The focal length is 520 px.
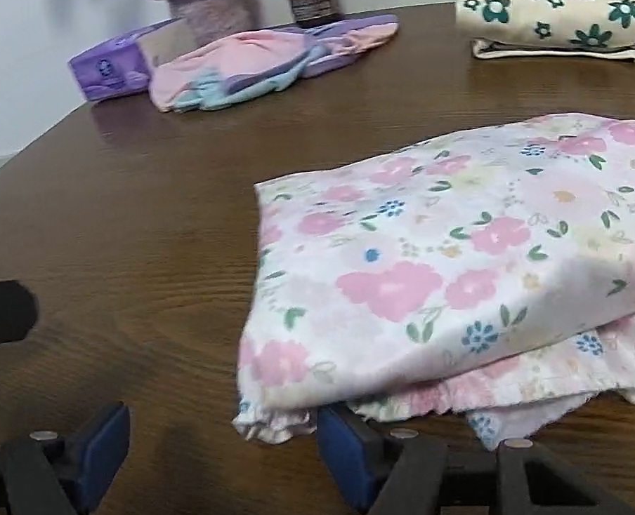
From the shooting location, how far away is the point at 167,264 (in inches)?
10.95

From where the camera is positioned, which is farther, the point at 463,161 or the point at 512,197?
the point at 463,161

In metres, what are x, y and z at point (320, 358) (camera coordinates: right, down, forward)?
(0.001, 0.027, 0.142)

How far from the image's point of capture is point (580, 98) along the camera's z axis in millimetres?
324

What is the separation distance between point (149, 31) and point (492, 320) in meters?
0.566

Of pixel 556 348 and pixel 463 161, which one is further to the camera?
pixel 463 161

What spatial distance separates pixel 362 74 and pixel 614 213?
34.0 centimetres

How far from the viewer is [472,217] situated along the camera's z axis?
16.7 centimetres

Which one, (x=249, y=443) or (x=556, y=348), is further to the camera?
(x=249, y=443)

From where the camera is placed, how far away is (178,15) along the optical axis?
2.173 ft

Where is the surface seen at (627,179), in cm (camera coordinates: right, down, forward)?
(10.9, -2.8, 15.8)

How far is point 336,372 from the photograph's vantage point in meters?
0.139

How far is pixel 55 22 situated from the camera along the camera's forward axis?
87.0 cm

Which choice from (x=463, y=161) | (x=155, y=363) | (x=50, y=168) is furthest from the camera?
(x=50, y=168)

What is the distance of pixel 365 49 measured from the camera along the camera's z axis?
1.604ft

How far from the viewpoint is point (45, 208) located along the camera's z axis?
39.6cm

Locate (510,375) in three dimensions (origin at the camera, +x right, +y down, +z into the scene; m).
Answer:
(0.059, 0.034, 0.148)

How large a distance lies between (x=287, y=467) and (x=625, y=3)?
422 mm

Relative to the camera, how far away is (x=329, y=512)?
146 mm

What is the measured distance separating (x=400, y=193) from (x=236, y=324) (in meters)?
0.091

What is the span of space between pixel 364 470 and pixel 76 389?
0.560ft

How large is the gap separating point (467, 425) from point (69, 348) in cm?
19.3

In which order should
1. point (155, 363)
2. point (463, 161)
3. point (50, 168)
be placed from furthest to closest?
point (50, 168), point (155, 363), point (463, 161)
